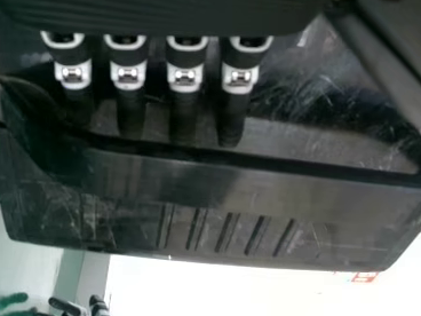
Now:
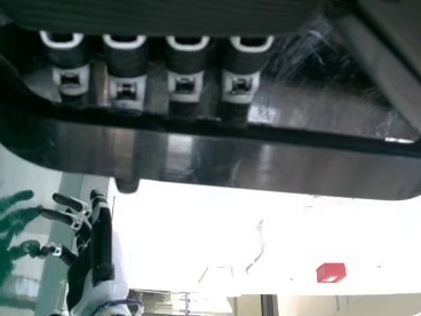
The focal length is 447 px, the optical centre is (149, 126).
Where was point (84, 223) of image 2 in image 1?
out of view
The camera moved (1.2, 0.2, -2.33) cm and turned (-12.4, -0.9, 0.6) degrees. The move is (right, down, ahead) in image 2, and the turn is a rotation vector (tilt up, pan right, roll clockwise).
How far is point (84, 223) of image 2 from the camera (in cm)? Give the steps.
Same point in image 1: out of view, so can't triangulate
Depth ~ 43.7 cm
